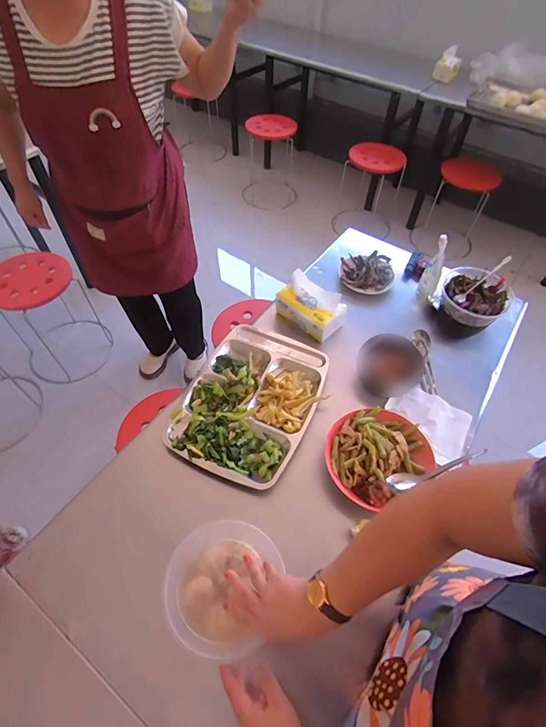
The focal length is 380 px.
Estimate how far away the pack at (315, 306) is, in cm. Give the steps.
Edge pixels: (284, 286), (341, 326)
True size ≈ 16.3 cm
Size in the image = √((341 - 284)² + (326 - 286)²) = 70 px
Depth = focal length × true size / size in the image = 380 × 16.3 / 70 = 88.5 cm
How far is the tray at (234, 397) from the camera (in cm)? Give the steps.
Edge pixels: (286, 337), (211, 474)
True size ≈ 31.8 cm
Size in the image = √((286 - 211)² + (474 - 337)²) = 156 px
Depth = focal length × true size / size in the image = 380 × 31.8 / 156 = 77.5 cm
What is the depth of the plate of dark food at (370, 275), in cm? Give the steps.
Edge pixels: (339, 272), (394, 272)
True size ≈ 14.9 cm
Size in the image = 394 - 339 = 55 px
Depth = focal length × true size / size in the image = 380 × 14.9 / 55 = 102.9 cm
